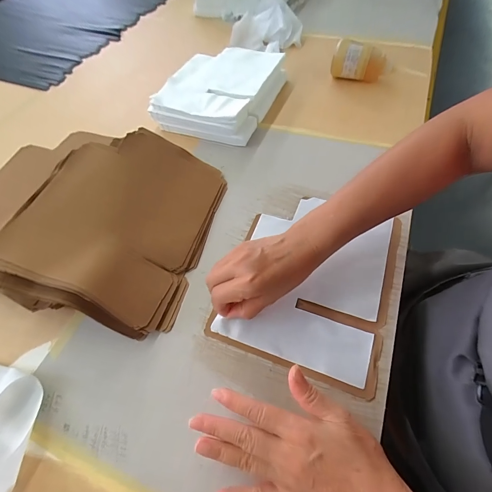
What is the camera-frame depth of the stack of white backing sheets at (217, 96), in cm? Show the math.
Edge pixels: (150, 97), (276, 97)
Physical size across the line of sight ≈ 24.7 cm
Size in pixels = 276 − 150 = 126 px
Focal length ≈ 300 px
Distance from the camera = focal length × physical size / size in pixels = 300 × 24.7 / 126 = 58.8 cm
